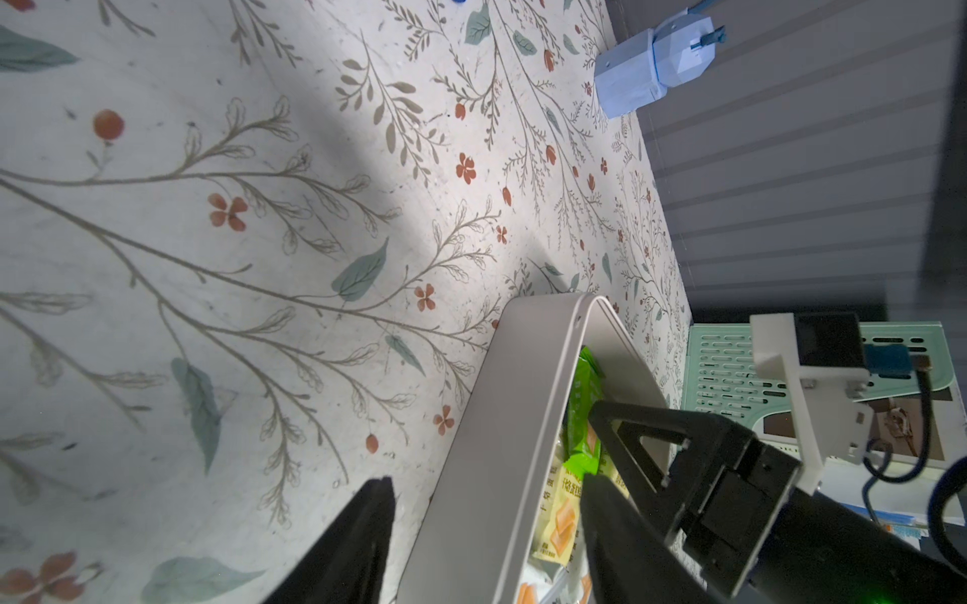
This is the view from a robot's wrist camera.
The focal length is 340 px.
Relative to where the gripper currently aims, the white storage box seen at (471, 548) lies 0 centimeters to the left and 7 centimeters down.
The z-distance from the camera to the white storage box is 15 centimeters.
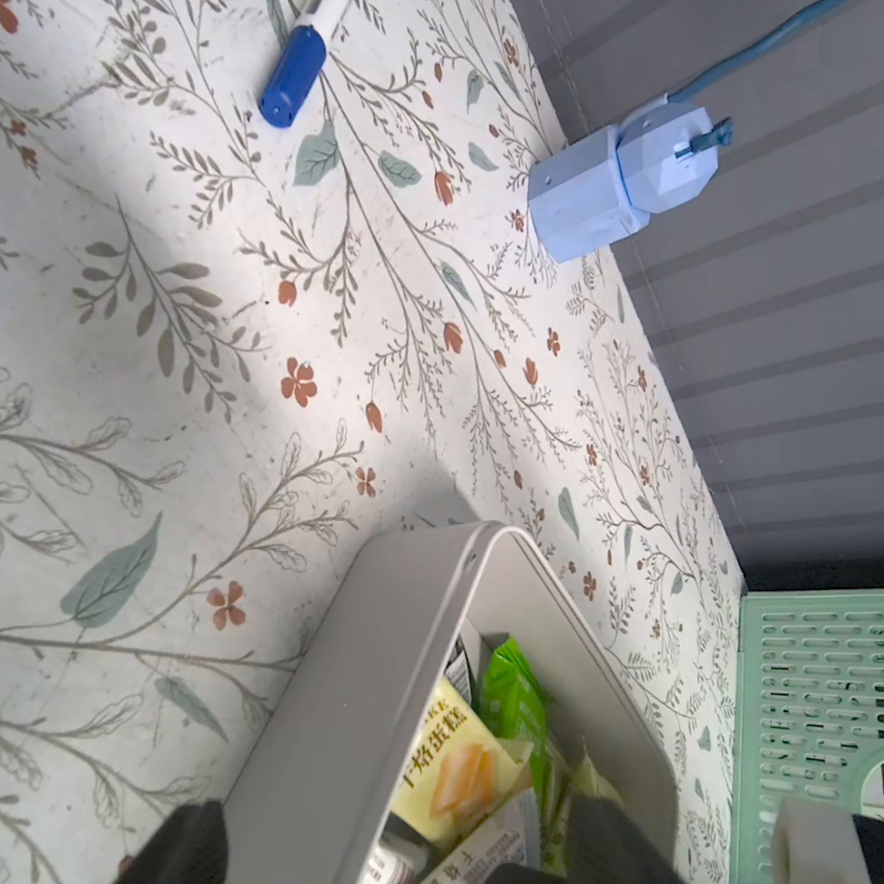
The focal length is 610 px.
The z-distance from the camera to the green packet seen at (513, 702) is 26 centimeters.
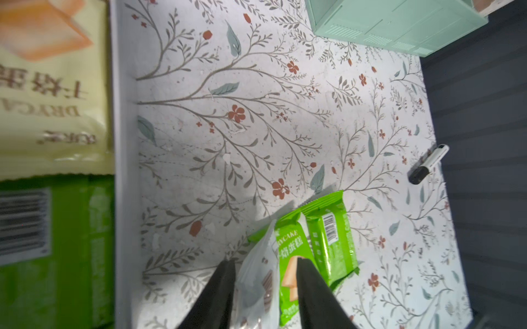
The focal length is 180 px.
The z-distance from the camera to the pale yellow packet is 7 centimeters.
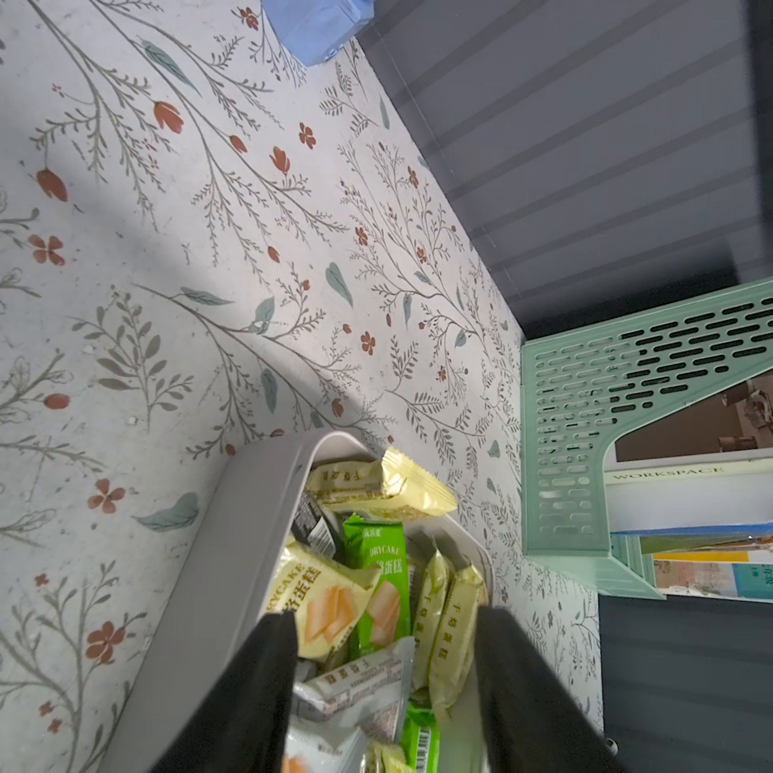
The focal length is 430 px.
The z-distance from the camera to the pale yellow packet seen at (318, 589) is 20 centimeters.
